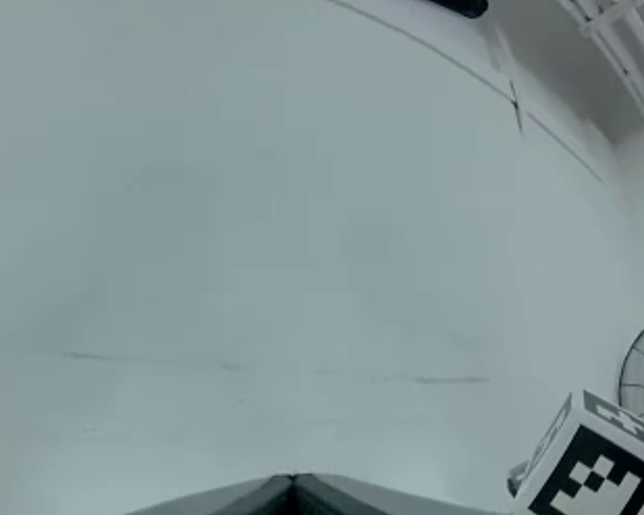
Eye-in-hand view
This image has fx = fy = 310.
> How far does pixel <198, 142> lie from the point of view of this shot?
651 mm.
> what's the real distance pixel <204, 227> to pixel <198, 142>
201 mm.
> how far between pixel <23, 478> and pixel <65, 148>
672 mm.
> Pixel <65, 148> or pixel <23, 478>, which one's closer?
Pixel <23, 478>.
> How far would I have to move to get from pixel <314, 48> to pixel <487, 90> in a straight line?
772 mm.
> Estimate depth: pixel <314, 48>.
868 mm.
